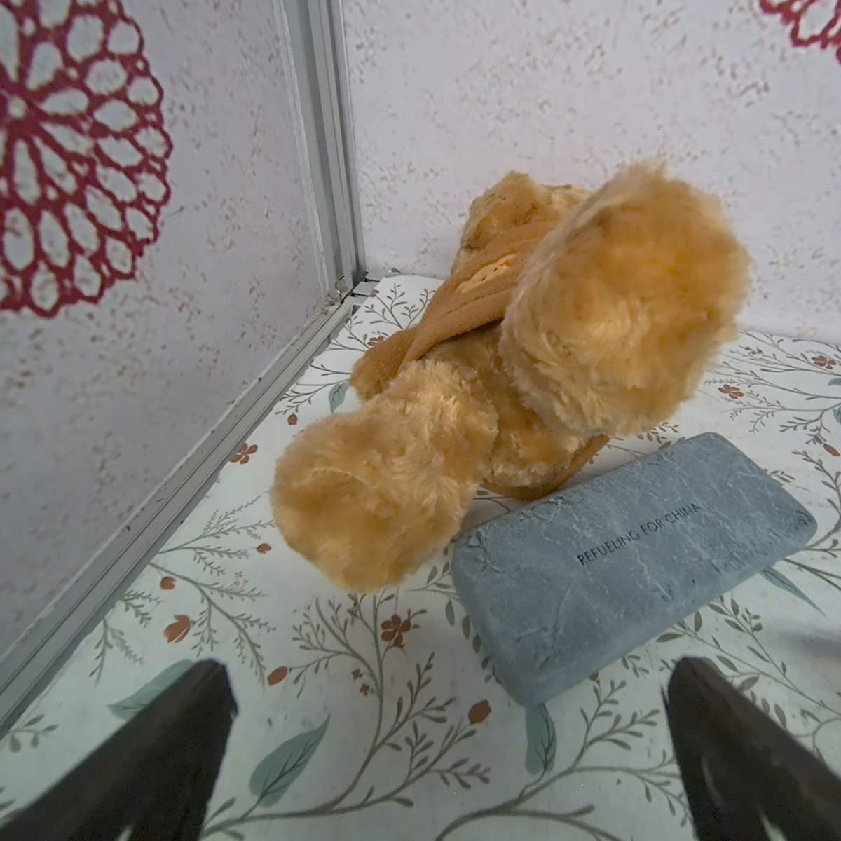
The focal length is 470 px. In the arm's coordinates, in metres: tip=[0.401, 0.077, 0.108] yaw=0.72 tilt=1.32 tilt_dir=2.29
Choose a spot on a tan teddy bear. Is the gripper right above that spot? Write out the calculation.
Tan teddy bear: pixel (586, 327)
Where the gripper would land: (462, 812)
Error right in the image ≈ 0.031 m
Error up in the image ≈ 0.062 m
Image right, in the arm's axes = (cos(yaw), sin(yaw)) = (cos(0.72), sin(0.72)) = (0.752, 0.659)
Image up, in the arm's axes = (-sin(yaw), cos(yaw)) = (-0.659, 0.752)
Move = error right × image right + error up × image up = 0.031 × (0.752, 0.659) + 0.062 × (-0.659, 0.752) = (-0.018, 0.067) m
Target = tip + move = (0.401, 0.077) + (-0.018, 0.067) = (0.383, 0.144) m
Distance to move = √((-0.018)² + 0.067²) = 0.069 m
Lined up (within 0.02 m)? 0.069 ≥ 0.02, so no
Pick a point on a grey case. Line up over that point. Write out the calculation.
Grey case: pixel (621, 554)
Where the gripper would land: (462, 812)
Error right in the image ≈ 0.068 m
Error up in the image ≈ 0.075 m
Image right, in the arm's axes = (cos(yaw), sin(yaw)) = (cos(0.72), sin(0.72)) = (0.752, 0.659)
Image up, in the arm's axes = (-sin(yaw), cos(yaw)) = (-0.659, 0.752)
Move = error right × image right + error up × image up = 0.068 × (0.752, 0.659) + 0.075 × (-0.659, 0.752) = (0.002, 0.101) m
Target = tip + move = (0.401, 0.077) + (0.002, 0.101) = (0.403, 0.178) m
Distance to move = √(0.002² + 0.101²) = 0.101 m
Lined up to begin with (within 0.02 m)? 0.101 ≥ 0.02, so no
